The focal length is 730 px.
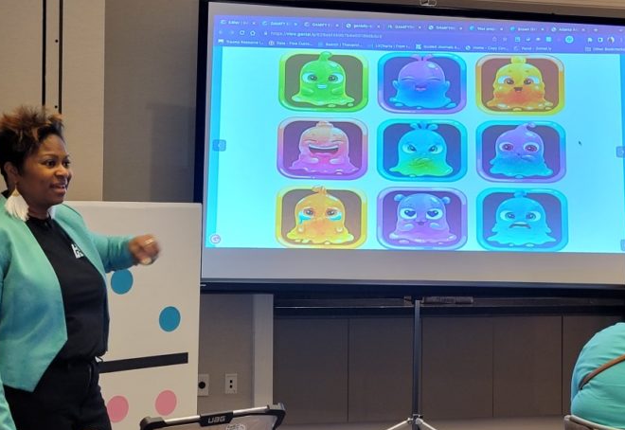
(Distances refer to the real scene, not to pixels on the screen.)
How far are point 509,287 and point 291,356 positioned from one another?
117cm

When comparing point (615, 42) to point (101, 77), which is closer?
point (101, 77)

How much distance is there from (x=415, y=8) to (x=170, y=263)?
5.54ft

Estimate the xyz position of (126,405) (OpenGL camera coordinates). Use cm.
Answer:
(-72, -73, -281)

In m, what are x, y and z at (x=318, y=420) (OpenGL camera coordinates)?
(0.03, -1.07, -3.86)

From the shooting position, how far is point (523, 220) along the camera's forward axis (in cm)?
350

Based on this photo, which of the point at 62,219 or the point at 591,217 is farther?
the point at 591,217

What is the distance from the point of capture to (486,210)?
3.49 metres

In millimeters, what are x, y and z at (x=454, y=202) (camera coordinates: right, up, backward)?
(669, 61, -3477)

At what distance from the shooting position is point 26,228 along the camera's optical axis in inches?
68.3

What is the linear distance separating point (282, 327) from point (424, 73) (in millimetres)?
1477

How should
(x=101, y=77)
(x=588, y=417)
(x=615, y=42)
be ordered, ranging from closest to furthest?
(x=588, y=417)
(x=101, y=77)
(x=615, y=42)

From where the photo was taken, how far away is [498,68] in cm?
355

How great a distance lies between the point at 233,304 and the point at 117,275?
95 cm

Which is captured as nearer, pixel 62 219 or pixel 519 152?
pixel 62 219

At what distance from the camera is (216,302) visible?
12.0 feet

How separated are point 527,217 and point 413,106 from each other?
0.76 m

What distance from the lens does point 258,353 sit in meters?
3.63

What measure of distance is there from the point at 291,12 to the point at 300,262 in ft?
3.84

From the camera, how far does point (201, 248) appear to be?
9.90 feet

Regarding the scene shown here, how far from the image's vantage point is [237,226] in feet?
11.0

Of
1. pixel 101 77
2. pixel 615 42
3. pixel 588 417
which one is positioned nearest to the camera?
pixel 588 417

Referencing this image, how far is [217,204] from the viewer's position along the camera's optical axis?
3344 mm
